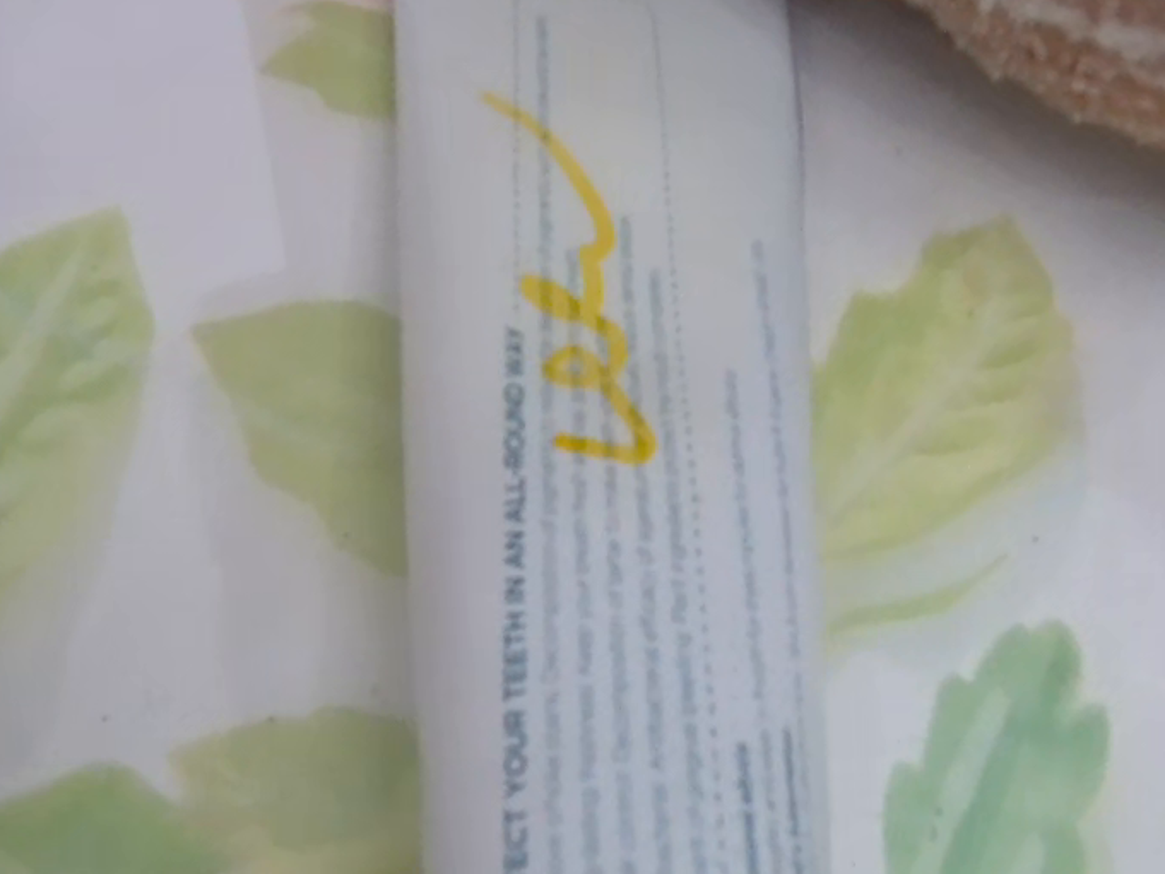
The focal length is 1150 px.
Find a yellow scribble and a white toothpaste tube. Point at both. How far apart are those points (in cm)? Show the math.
Yellow scribble: pixel (584, 308), depth ≈ 11.0 cm
White toothpaste tube: pixel (611, 674), depth ≈ 9.6 cm
Offset in the image plane ≈ 3.2 cm
Depth offset = 11.0 - 9.6 = 1.4 cm
Distance = √(offset in the image plane² + depth offset²) = √(3.2² + 1.4²) = 3.5 cm
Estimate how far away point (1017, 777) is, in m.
0.116
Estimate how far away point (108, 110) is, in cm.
12.4
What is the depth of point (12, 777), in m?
0.103
